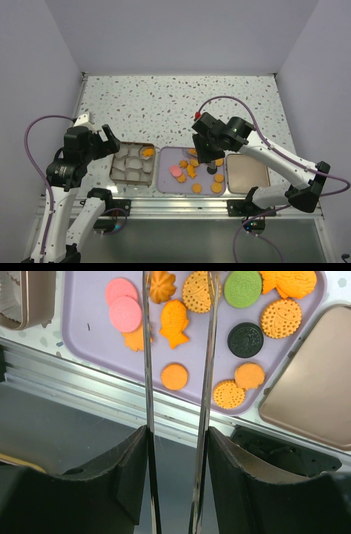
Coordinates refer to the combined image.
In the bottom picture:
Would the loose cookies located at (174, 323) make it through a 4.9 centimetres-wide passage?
yes

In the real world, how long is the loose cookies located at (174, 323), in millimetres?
61 millimetres

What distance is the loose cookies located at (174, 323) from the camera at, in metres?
0.28 metres

